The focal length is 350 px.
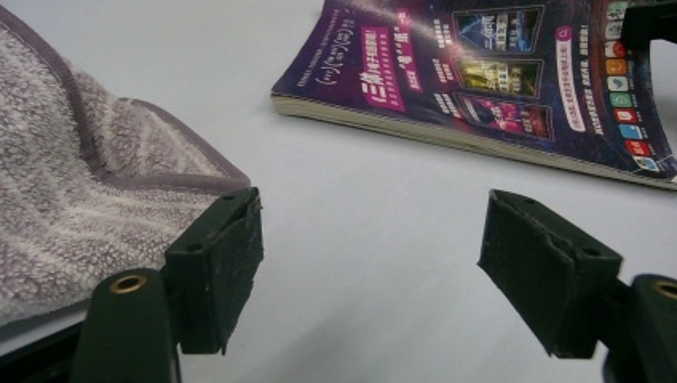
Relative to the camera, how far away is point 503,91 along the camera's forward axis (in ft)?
0.866

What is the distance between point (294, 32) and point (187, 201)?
225 mm

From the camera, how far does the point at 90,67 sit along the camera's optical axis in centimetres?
22.7

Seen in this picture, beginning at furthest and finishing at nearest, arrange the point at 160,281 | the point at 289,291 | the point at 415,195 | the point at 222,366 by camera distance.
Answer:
the point at 415,195, the point at 289,291, the point at 222,366, the point at 160,281

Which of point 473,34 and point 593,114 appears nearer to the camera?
point 593,114

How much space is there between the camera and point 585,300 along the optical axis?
0.220 ft

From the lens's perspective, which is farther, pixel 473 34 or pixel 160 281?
pixel 473 34

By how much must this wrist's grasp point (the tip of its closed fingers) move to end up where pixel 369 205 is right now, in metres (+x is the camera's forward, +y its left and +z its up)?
(0.064, -0.006, 0.001)

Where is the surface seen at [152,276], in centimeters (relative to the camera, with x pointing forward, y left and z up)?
(6.5, 3.5, -1.6)

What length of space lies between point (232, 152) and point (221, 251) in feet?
0.418

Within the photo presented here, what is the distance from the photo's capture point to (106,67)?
0.753 ft

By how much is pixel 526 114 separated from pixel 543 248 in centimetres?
20.6

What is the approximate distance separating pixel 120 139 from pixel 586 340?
169 mm

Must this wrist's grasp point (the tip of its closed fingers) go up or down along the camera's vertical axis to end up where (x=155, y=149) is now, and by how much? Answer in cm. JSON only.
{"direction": "up", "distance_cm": 2.6}

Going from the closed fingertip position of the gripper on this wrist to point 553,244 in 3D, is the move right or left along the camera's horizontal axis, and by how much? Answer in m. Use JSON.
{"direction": "right", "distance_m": 0.036}

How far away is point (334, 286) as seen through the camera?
5.65 inches

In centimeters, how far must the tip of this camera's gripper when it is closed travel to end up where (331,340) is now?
5.2

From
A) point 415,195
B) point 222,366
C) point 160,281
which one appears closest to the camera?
point 160,281

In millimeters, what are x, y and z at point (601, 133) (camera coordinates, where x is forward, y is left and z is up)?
(238, -182, 41)

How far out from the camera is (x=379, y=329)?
0.134 metres

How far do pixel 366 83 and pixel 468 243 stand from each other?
0.442 ft

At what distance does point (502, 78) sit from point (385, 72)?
3.72 inches

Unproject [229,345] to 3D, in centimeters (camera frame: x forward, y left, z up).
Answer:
(12.2, 3.9, -5.4)

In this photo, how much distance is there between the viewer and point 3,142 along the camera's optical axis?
0.106 metres

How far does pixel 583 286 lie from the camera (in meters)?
0.066

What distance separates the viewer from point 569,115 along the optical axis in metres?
0.248

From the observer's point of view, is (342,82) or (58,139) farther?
(342,82)
